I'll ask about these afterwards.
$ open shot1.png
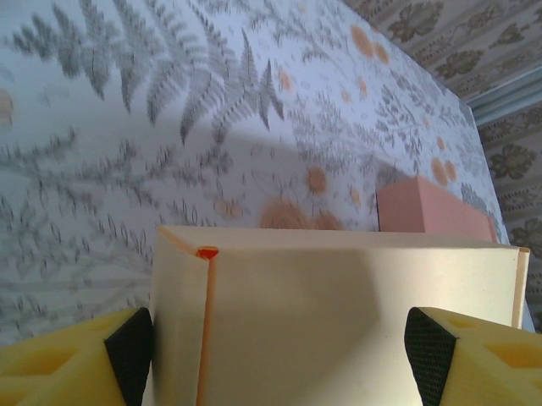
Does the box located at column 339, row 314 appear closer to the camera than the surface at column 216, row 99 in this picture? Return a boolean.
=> True
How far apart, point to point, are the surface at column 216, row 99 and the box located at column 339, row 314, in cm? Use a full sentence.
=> The distance of the surface at column 216, row 99 from the box located at column 339, row 314 is about 15.5 cm.
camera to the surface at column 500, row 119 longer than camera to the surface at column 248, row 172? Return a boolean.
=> True
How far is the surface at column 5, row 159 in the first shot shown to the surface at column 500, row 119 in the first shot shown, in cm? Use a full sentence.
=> The Euclidean distance from the surface at column 5, row 159 in the first shot shown to the surface at column 500, row 119 in the first shot shown measures 73.6 cm.
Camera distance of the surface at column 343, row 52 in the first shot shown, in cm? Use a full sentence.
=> The camera depth at the surface at column 343, row 52 in the first shot shown is 32.7 cm.
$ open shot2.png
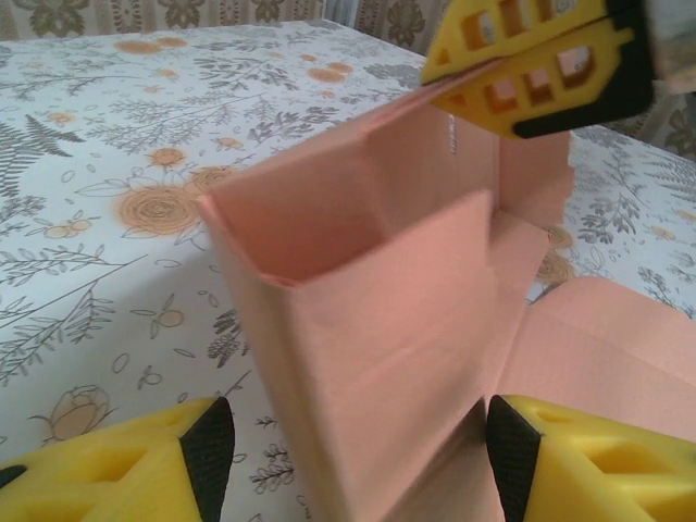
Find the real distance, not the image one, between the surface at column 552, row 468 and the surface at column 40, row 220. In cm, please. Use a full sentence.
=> The real-world distance between the surface at column 552, row 468 and the surface at column 40, row 220 is approximately 23.0 cm.
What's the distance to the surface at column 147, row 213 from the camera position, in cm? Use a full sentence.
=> The estimated depth of the surface at column 147, row 213 from the camera is 21.9 cm.
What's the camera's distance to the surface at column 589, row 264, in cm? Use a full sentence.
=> The estimated depth of the surface at column 589, row 264 from the camera is 26.5 cm.
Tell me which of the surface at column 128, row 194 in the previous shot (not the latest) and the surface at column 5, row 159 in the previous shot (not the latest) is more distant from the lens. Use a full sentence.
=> Depth comparison of the surface at column 128, row 194 in the previous shot (not the latest) and the surface at column 5, row 159 in the previous shot (not the latest): the farther is the surface at column 128, row 194 in the previous shot (not the latest).
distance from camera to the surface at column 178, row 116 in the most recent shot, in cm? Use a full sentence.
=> From where the picture was taken, the surface at column 178, row 116 in the most recent shot is about 30.7 cm away.
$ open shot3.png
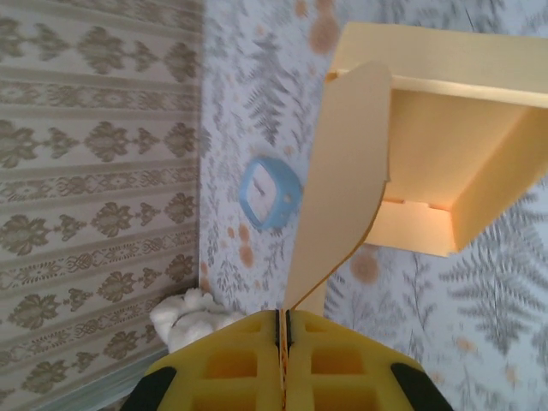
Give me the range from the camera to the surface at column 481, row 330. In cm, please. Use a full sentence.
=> From the viewpoint of this photo, the surface at column 481, row 330 is 32.7 cm away.
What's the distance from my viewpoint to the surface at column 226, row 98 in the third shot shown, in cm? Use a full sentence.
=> Seen from the camera, the surface at column 226, row 98 in the third shot shown lies at a depth of 56.4 cm.
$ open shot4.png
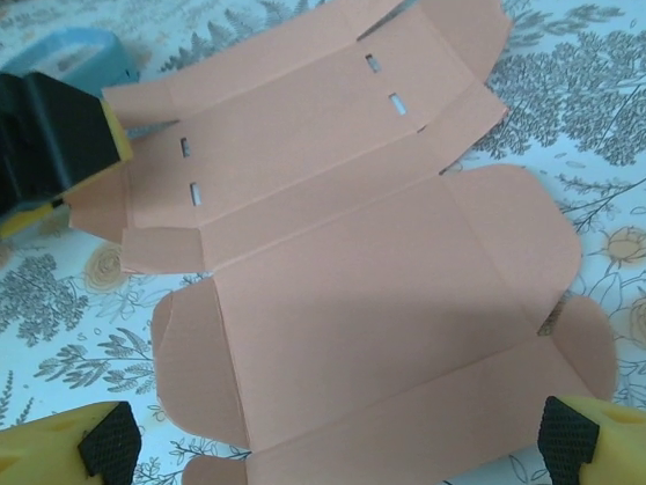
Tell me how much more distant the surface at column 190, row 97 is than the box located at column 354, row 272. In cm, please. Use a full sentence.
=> From the viewpoint, the surface at column 190, row 97 is farther than the box located at column 354, row 272 by approximately 12.4 cm.
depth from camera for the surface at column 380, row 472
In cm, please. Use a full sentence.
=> The range from the camera to the surface at column 380, row 472 is 18.5 cm.
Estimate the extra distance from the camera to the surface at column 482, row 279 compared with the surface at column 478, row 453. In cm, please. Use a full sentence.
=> In this image, the surface at column 482, row 279 is behind the surface at column 478, row 453 by roughly 3.8 cm.
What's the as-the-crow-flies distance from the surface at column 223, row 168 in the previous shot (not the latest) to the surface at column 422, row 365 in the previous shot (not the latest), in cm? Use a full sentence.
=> The surface at column 223, row 168 in the previous shot (not the latest) and the surface at column 422, row 365 in the previous shot (not the latest) sit about 42.7 cm from each other.
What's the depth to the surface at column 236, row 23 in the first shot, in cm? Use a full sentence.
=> In camera coordinates, the surface at column 236, row 23 in the first shot has a depth of 23.4 cm.
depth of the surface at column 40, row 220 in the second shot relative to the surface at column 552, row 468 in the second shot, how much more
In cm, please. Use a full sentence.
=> Along the depth axis, the surface at column 40, row 220 in the second shot lies beyond the surface at column 552, row 468 in the second shot by 13.5 cm.
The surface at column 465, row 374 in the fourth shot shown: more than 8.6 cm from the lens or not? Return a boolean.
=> True
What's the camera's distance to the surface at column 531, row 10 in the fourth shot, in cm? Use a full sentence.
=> The camera sees the surface at column 531, row 10 in the fourth shot at a depth of 30.6 cm.
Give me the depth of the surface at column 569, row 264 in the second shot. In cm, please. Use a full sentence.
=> The camera is separated from the surface at column 569, row 264 in the second shot by 26.0 cm.
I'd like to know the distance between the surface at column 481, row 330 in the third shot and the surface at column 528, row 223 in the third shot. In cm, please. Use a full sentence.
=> The surface at column 528, row 223 in the third shot lies at a distance from the surface at column 481, row 330 in the third shot of about 11.7 cm.
